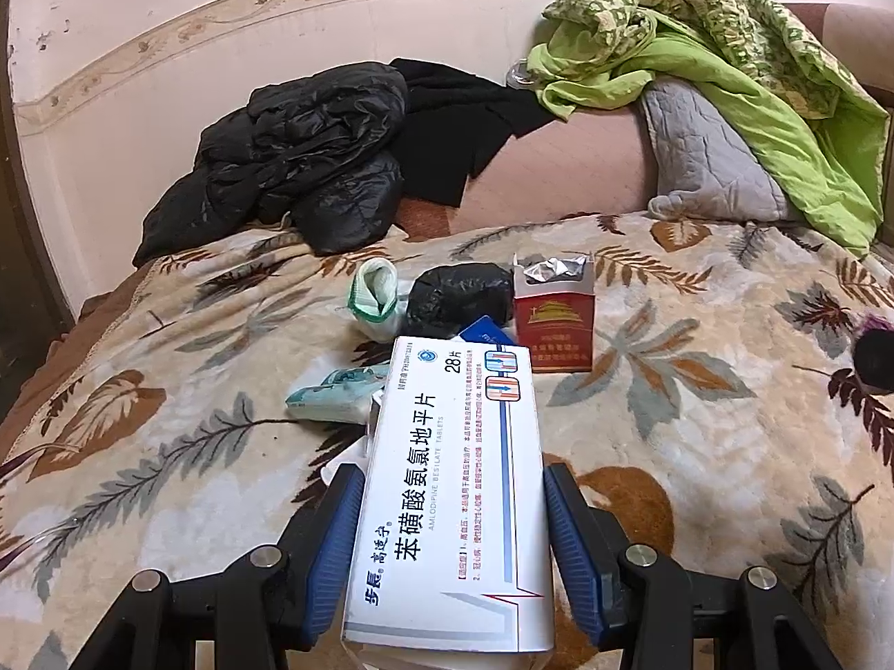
Input: What's the spatial distance between the grey pillow at (705, 167) and the black jacket at (298, 160)? Measure in inches.
Output: Approximately 25.0 inches
Input: How wide do my fingers need to spread to hold the red cigarette pack? Measure in inches.
Output: Approximately 2.2 inches
Input: the green quilt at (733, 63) or the leaf-patterned blanket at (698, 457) nearer to camera
Output: The leaf-patterned blanket
Input: Find the distance between the long white medicine box at (457, 498) and the green-white wad at (374, 294). Measure in inches.
Output: Approximately 8.6 inches
Input: Compute the depth of the grey pillow in camera coordinates. Measure in inches.
Output: Approximately 21.3 inches
